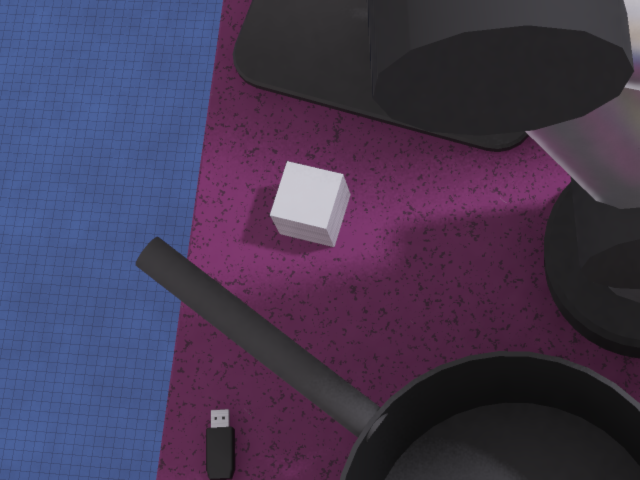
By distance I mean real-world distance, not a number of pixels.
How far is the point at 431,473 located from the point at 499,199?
191 mm

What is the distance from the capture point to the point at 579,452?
97.1cm

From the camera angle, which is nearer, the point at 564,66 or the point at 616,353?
the point at 564,66

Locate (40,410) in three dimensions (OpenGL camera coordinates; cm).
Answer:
(-31.7, -19.3, -174.4)

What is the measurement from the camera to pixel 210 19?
6.136ft

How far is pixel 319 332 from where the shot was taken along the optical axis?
3.364 ft

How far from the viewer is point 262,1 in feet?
3.604

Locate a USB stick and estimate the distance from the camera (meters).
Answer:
[220,446], 1.002 meters

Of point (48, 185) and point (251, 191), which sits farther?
point (48, 185)

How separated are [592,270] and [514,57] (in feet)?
0.928

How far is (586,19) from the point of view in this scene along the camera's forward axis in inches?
22.12

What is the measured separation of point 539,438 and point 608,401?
8.7cm

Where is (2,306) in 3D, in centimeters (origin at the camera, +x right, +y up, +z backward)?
(-37.0, -7.7, -179.1)

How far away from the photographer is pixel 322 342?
1.023 m

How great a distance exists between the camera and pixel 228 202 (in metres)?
1.064

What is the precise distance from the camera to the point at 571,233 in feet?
3.232

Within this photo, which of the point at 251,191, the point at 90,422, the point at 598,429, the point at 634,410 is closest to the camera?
the point at 634,410

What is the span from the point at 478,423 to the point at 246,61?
0.304m
